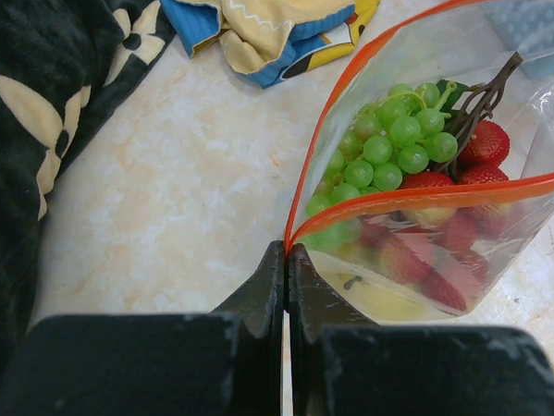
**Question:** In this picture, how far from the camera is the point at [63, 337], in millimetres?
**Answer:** 34 millimetres

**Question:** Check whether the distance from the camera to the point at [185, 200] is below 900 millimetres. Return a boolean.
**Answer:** true

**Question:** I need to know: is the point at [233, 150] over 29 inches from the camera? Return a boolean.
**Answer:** false

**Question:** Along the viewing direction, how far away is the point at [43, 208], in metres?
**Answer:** 0.37 metres

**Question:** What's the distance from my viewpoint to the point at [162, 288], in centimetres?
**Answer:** 37 centimetres

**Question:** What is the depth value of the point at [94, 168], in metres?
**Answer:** 0.42 metres

